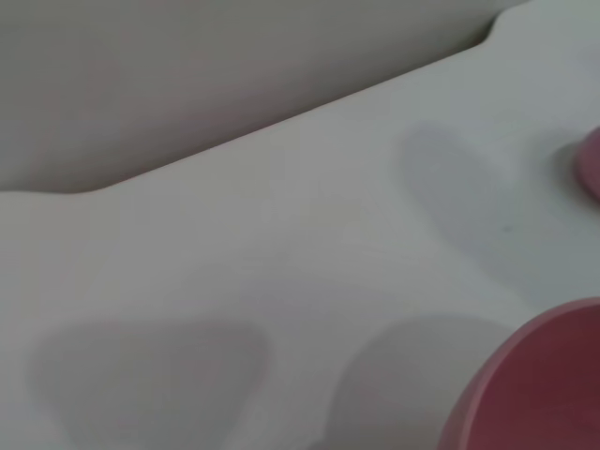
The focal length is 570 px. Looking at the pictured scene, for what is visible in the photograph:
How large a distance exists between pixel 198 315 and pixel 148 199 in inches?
3.01

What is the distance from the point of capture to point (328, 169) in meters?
0.348

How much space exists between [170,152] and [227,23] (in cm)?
9.2

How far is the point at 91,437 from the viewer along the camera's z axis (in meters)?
0.247

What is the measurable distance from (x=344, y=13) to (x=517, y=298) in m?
0.199

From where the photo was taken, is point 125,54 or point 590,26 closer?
point 125,54

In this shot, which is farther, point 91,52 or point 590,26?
point 590,26

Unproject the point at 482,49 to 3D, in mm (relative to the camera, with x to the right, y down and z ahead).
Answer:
(142, -134, 434)

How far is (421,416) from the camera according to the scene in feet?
0.887

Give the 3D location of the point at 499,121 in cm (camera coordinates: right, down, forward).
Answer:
(14.0, -7.2, 39.2)

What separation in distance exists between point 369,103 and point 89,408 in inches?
9.94

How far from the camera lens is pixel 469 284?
0.315 meters

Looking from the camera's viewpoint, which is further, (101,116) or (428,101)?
(428,101)

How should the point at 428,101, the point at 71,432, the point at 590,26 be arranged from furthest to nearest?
the point at 590,26, the point at 428,101, the point at 71,432

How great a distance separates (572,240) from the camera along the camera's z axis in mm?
342

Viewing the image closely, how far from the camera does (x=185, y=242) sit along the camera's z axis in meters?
0.307

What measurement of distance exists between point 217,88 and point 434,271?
16.6 centimetres

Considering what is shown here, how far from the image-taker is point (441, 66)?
41.7cm

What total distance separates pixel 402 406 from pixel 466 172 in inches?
6.30

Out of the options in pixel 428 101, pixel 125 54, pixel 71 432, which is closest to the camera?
pixel 71 432

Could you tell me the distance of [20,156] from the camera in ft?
0.982

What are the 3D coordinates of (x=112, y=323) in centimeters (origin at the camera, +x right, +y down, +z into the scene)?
(-8.7, 4.7, 27.6)

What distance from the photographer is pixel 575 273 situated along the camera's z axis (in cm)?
32.9
